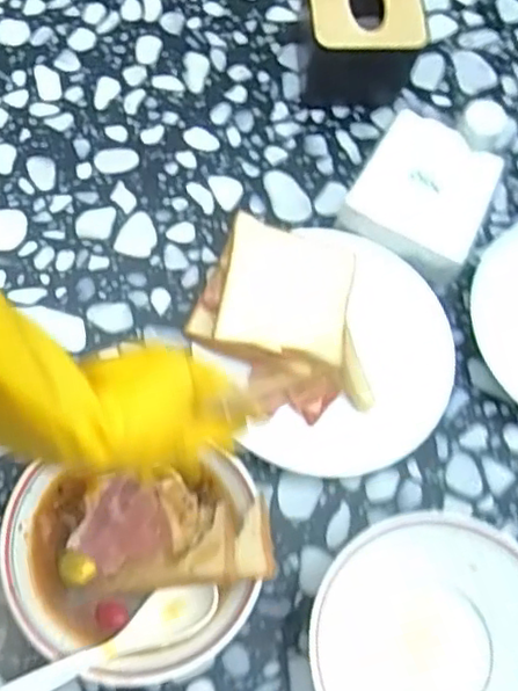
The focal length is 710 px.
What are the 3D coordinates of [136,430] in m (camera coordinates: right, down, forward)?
(-0.065, 0.045, 0.369)

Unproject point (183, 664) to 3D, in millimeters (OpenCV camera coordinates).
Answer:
(-53, 225, 482)

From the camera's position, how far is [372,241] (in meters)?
0.670

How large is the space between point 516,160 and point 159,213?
368 mm

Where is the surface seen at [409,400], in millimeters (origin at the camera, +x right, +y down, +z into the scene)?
(131, 49, 628)

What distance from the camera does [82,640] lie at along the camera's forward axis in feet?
1.604

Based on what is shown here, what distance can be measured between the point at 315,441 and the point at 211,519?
12.9cm

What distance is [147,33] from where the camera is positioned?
2.521 ft

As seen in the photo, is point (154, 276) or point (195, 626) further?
point (154, 276)

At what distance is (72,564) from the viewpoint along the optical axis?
1.639 ft

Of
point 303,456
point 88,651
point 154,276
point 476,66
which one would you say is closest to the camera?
point 88,651

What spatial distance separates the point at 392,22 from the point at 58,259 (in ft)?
1.244

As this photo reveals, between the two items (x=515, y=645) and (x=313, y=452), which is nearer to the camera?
(x=515, y=645)

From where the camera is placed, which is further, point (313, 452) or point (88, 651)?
point (313, 452)

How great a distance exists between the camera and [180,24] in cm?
77.8

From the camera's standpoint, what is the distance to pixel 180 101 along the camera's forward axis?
74.2 cm

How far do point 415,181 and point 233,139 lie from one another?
0.629ft

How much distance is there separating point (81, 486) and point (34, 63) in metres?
0.461

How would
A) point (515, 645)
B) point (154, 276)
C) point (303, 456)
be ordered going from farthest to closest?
1. point (154, 276)
2. point (303, 456)
3. point (515, 645)

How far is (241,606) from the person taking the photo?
0.505 m

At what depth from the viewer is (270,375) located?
594 millimetres

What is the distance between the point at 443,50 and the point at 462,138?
182 millimetres

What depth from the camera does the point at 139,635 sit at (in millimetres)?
492
